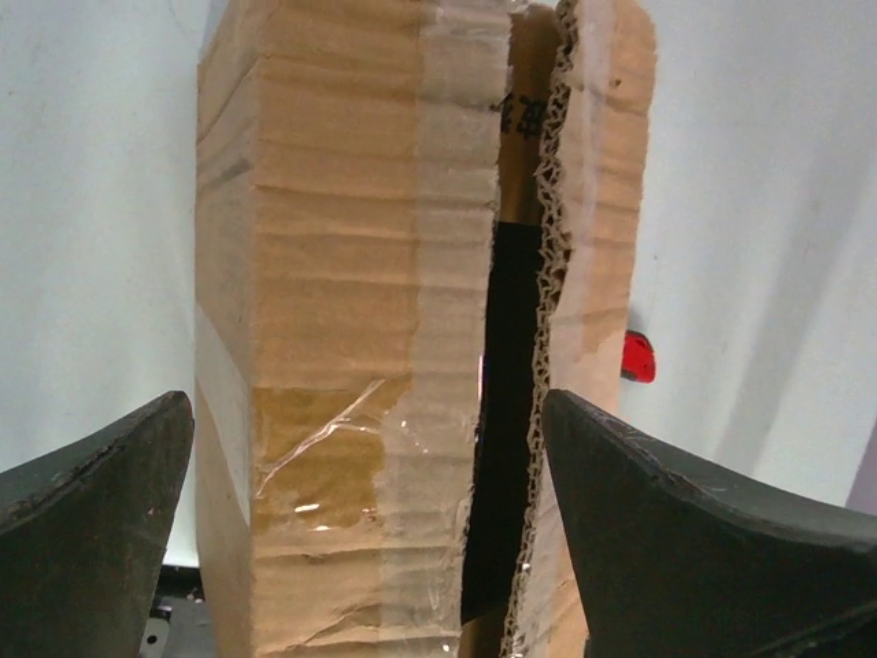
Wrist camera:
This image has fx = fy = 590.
[INFO] TCP to the cardboard at pixel (350, 85) along tool axis (mm): 63
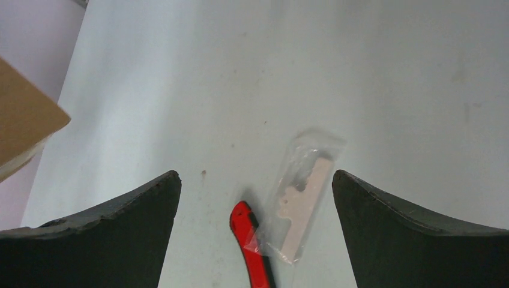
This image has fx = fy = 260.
[INFO] TCP to the black-and-red utility knife at pixel (242, 221) along tool axis (mm): 67
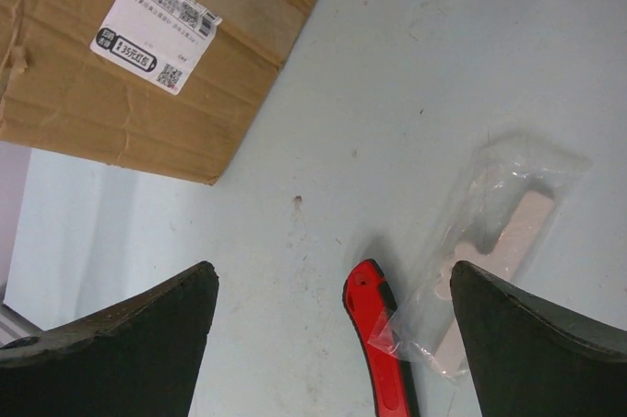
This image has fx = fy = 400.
[INFO] TCP to the white label at pixel (156, 34) along tool axis (mm): 203
